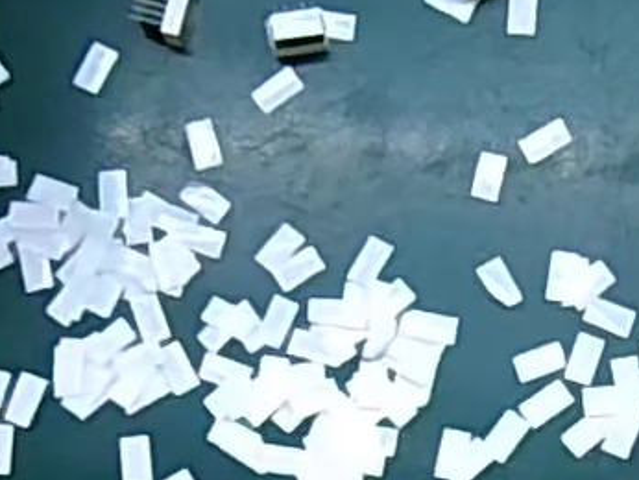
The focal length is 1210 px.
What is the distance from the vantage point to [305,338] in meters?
0.273

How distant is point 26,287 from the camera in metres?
0.280

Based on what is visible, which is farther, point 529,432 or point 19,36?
point 19,36

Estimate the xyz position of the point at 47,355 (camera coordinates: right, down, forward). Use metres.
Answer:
(-0.061, 0.026, 0.277)

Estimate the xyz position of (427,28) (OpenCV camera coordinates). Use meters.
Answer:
(0.025, -0.049, 0.285)

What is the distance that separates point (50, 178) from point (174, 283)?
1.50 inches

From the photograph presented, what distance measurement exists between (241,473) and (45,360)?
51mm

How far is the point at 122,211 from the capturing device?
0.928 feet

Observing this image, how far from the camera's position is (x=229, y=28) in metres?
0.289

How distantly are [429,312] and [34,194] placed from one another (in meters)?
0.094

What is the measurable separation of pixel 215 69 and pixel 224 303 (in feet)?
0.179

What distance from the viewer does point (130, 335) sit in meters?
0.278

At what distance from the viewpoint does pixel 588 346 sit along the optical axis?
26.6 cm

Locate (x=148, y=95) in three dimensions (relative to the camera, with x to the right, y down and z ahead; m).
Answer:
(-0.039, -0.033, 0.288)

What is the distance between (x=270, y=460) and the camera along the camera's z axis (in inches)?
10.54

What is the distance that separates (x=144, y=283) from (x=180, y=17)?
60 millimetres

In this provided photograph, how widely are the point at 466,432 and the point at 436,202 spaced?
0.053m

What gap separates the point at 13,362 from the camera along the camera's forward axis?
0.912ft

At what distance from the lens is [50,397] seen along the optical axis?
0.275 metres
